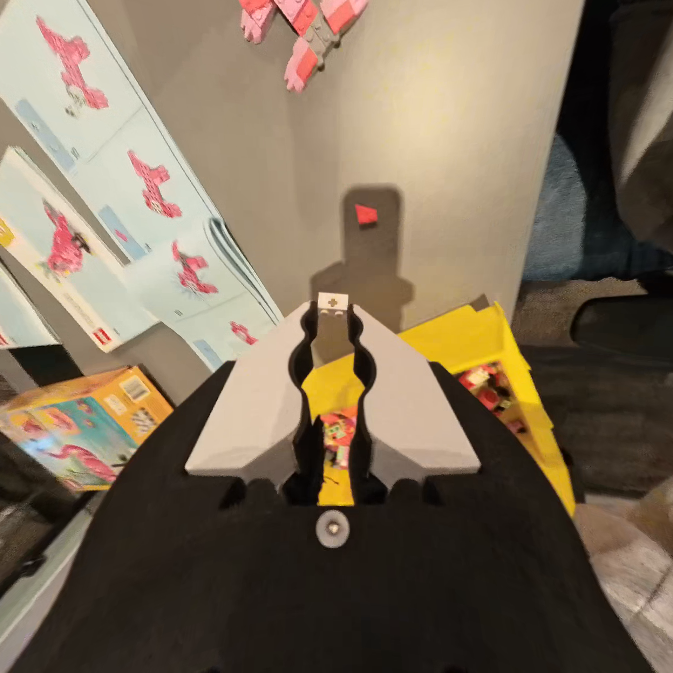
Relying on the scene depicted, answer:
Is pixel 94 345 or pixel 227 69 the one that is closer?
pixel 227 69

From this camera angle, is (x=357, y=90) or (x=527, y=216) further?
(x=527, y=216)

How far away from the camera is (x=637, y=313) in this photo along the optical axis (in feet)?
1.110

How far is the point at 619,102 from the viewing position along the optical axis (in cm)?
23.0

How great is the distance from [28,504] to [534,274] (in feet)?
13.733

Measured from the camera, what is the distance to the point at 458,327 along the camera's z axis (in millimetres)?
238

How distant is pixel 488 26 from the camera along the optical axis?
177 mm

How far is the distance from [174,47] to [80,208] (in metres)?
0.184

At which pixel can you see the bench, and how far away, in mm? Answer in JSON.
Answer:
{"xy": [437, 145], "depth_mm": 212}

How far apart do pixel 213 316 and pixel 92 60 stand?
0.223m

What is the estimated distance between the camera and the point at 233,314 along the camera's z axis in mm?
314

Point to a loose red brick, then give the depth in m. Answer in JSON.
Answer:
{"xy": [366, 215], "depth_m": 0.243}

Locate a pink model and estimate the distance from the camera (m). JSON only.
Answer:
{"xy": [302, 32], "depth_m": 0.187}

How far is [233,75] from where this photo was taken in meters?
0.211

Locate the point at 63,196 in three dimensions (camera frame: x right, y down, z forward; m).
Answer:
(-0.276, -0.142, 0.286)

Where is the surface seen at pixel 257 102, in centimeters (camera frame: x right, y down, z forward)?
(-6.1, -18.1, 21.8)

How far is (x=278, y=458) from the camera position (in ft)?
0.219

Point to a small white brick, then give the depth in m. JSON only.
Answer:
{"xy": [332, 305], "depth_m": 0.150}

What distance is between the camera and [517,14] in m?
0.172

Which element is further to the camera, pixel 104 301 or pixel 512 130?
pixel 104 301

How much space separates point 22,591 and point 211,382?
12.440 ft

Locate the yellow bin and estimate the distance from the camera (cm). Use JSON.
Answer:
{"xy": [484, 349], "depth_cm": 19.0}
